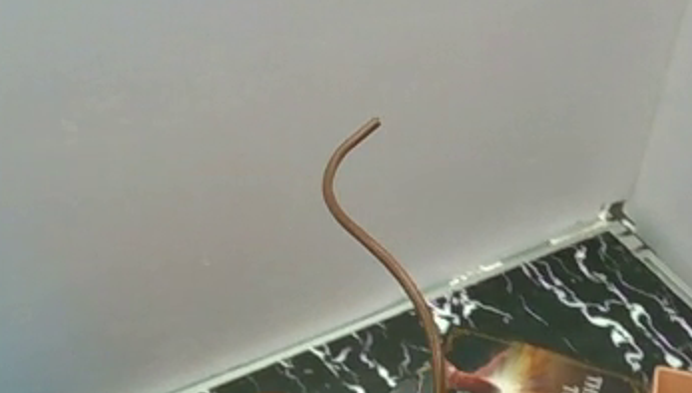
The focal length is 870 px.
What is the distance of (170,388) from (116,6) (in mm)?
379

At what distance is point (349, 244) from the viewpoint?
2.839ft

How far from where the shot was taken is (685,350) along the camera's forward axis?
86.5 centimetres

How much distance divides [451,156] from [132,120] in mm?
321

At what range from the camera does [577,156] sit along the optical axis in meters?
0.960

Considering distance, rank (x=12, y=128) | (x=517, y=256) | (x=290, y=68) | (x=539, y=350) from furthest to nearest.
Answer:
(x=517, y=256)
(x=539, y=350)
(x=290, y=68)
(x=12, y=128)

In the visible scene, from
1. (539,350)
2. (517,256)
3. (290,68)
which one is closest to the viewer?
(290,68)

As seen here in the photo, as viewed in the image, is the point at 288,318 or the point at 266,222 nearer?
the point at 266,222

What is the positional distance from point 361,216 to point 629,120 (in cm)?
34.1

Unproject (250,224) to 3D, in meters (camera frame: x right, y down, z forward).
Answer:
(-0.083, 0.027, 0.795)

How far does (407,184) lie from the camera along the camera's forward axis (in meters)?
0.858

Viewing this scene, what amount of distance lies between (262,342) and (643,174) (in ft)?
1.631

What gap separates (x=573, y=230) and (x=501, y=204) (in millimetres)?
130

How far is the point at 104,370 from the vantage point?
2.643 ft

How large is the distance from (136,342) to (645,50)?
59.6 centimetres

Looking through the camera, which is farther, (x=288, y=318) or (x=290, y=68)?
(x=288, y=318)

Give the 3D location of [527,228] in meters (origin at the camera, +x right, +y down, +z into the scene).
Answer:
(0.212, 0.037, 0.988)

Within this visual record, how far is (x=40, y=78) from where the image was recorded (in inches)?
25.01

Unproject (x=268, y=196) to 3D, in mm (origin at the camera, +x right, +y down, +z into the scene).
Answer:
(-66, 2, 787)

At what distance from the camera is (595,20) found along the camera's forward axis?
852mm

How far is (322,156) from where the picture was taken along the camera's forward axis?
2.592ft

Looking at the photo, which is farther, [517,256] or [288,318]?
[517,256]

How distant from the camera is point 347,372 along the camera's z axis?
85.3 centimetres
